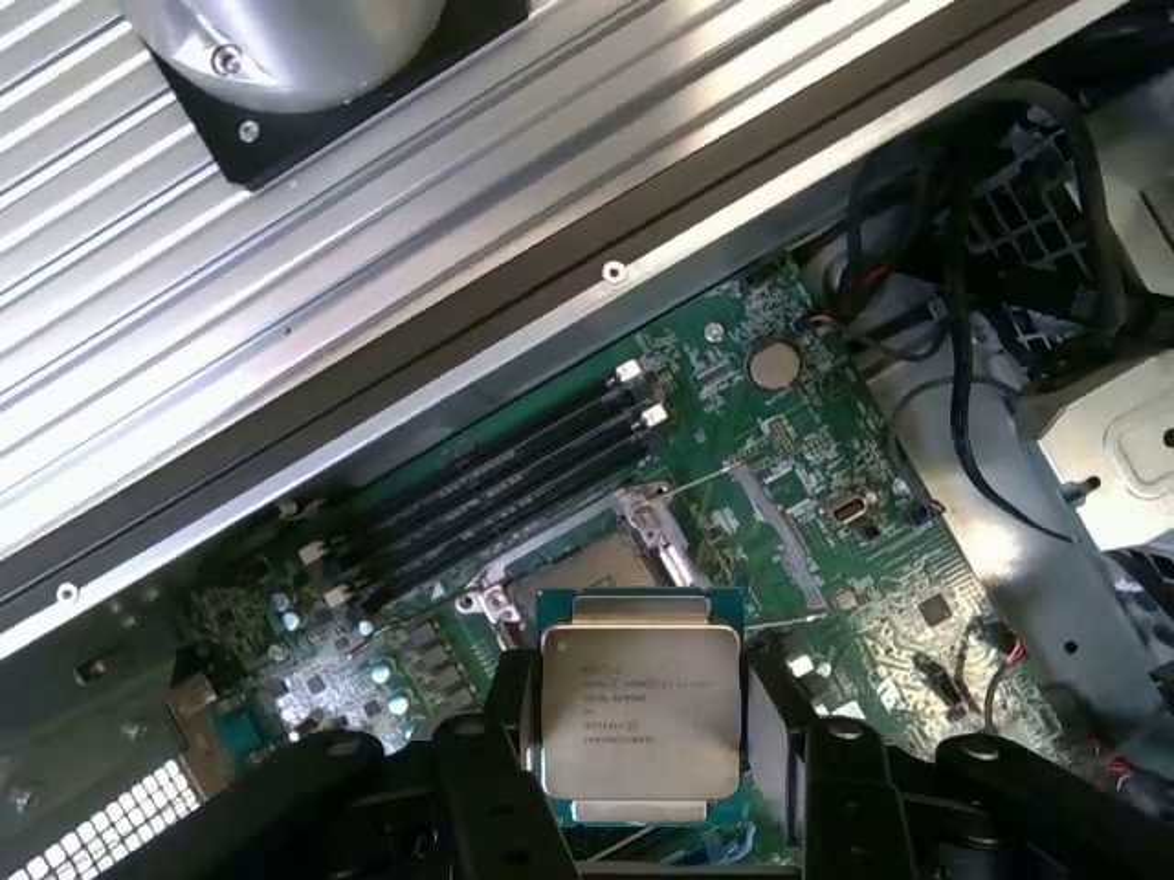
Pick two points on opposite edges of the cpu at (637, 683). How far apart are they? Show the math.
Actual size ~ 4.4 cm
Opposite edges: (633, 824), (640, 589)
Size in the image = sqrt((640 - 633)**2 + (824 - 589)**2) = 235 px
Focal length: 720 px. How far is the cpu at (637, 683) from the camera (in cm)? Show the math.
Distance = focal length * actual size / size in the image = 720 * 4.4 / 235 = 13.5 cm
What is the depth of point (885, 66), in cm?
14.8
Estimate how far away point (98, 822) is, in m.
0.229
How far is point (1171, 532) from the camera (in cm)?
27.5
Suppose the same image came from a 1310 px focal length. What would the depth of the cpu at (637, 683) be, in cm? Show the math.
Distance = focal length * actual size / size in the image = 1310 * 4.4 / 235 = 24.5 cm
